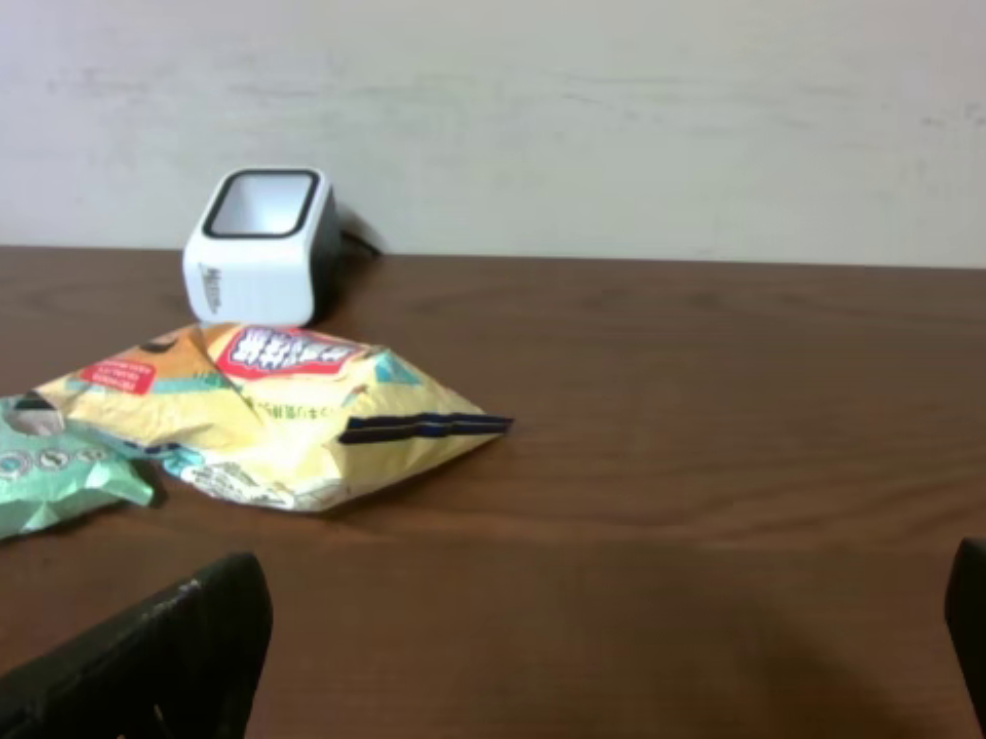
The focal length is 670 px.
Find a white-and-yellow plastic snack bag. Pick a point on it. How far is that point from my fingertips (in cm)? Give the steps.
Where the fingertips would meet: pixel (594, 611), depth: about 9.5 cm
White-and-yellow plastic snack bag: pixel (288, 417), depth: about 32.6 cm
Forward = object depth - fingertip depth = 32.6 - 9.5 = 23.1 cm
Right of the fingertips: about -15.1 cm
Down from the fingertips: about -1.0 cm
Total distance = sqrt(forward^2 + right^2 + down^2) = sqrt(23.1^2 + (-15.1)^2 + (-1.0)^2) = 27.6 cm
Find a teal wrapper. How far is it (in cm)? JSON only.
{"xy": [48, 473], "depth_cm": 31.1}
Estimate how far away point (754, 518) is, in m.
0.338
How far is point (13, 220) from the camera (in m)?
0.604
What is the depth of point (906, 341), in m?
0.495
